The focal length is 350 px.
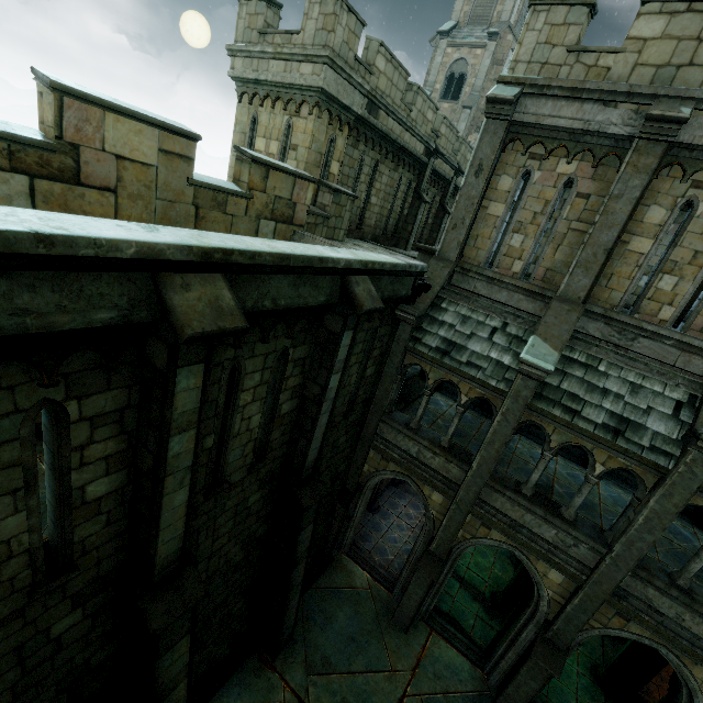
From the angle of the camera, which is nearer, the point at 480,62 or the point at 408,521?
the point at 408,521

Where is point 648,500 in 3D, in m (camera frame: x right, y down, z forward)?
(5.99, 3.00, 7.08)

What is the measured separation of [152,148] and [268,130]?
6213mm

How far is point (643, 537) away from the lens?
7.23 metres

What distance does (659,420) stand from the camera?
285 inches

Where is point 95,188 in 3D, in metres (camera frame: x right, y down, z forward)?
(-4.24, -2.70, 5.81)

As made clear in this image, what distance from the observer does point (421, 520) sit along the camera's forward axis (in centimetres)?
1536

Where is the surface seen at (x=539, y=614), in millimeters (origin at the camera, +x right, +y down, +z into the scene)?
(4844, 6765, 9039)

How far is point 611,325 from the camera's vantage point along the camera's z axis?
8.10 m

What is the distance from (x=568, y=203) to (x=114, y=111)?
9178mm

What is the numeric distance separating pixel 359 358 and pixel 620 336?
19.7 ft

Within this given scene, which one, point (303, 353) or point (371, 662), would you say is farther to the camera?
point (371, 662)

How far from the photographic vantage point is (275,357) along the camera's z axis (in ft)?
19.2

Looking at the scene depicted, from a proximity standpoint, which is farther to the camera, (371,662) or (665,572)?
(371,662)

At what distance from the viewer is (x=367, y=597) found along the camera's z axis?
11453 millimetres

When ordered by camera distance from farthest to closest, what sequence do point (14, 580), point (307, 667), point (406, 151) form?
point (406, 151)
point (307, 667)
point (14, 580)

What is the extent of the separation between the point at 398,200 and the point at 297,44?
731cm

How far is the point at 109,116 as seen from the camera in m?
5.57

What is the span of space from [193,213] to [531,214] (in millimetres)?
7810

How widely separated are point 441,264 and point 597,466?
19.8ft

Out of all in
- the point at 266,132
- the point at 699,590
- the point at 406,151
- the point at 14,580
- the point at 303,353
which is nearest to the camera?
the point at 14,580

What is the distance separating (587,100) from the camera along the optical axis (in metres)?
7.50

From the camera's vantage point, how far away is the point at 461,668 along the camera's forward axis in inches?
406
